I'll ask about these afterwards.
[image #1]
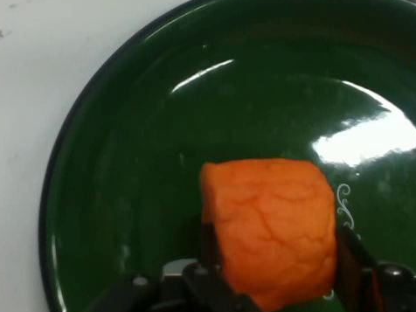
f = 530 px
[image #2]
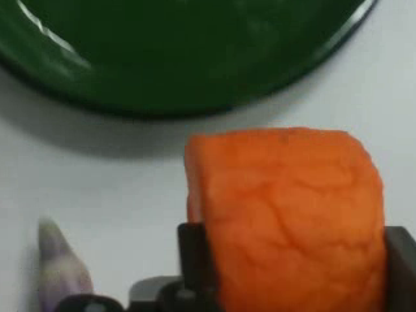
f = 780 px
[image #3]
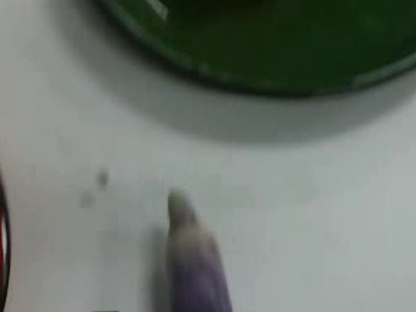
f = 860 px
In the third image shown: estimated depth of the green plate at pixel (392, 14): 44.2 cm.
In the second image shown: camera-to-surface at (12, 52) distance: 34.8 cm.
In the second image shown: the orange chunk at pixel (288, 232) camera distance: 16.6 cm.
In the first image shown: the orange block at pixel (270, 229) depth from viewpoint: 17.9 cm.
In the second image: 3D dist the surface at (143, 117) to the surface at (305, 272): 19.3 cm.
